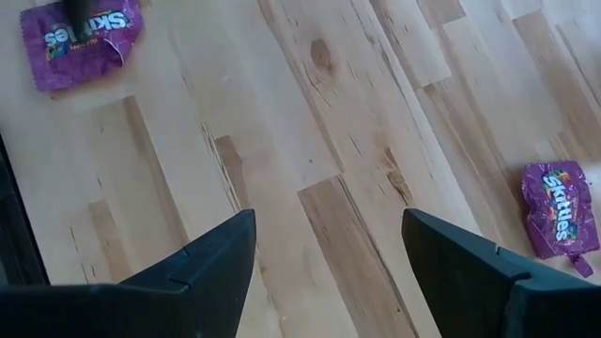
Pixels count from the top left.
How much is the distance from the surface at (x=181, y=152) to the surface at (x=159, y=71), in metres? Looks like 0.069 metres.
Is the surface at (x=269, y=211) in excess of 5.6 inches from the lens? Yes.
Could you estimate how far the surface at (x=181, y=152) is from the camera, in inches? The camera is 9.2 inches from the surface at (x=181, y=152).
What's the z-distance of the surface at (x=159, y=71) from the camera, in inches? About 9.5 inches from the camera.
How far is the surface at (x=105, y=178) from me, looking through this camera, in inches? Maybe 8.8 inches.
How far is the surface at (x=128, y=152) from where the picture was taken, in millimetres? Estimated at 229 millimetres.
